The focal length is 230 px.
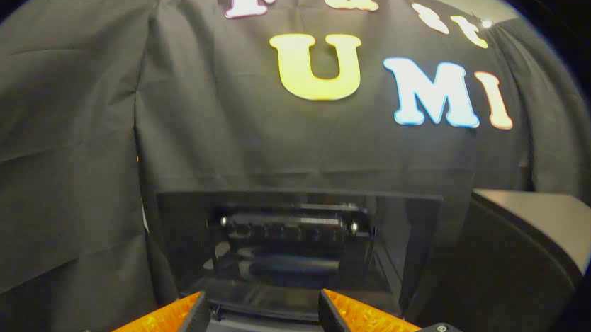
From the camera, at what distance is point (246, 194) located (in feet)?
0.874

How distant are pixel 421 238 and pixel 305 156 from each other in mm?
561

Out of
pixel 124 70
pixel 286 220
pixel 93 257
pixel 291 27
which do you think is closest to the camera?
pixel 286 220

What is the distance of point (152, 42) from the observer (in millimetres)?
632

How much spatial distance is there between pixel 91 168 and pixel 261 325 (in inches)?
24.73

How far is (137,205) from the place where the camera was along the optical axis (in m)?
0.593

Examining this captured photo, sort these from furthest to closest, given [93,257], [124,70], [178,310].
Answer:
1. [124,70]
2. [93,257]
3. [178,310]

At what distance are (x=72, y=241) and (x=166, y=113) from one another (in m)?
0.535

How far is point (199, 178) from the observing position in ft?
2.298

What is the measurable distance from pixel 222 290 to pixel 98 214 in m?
0.479

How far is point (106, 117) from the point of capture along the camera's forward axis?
0.516 metres

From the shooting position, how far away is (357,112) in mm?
768

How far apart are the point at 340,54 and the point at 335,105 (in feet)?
0.773

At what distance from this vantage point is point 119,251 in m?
0.497

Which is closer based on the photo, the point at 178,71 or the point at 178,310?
the point at 178,310

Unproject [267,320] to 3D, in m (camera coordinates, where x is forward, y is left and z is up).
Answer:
(0.280, 0.036, -0.270)

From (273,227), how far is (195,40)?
81.7 centimetres

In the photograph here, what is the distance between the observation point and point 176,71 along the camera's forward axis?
65.8 cm

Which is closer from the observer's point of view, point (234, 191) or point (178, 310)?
point (178, 310)

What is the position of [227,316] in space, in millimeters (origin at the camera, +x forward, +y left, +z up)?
(281, 103, -271)

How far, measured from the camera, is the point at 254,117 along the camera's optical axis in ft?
2.435

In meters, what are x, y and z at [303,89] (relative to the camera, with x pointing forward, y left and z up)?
(0.762, -0.034, 0.304)

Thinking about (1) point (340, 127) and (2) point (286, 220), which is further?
(1) point (340, 127)
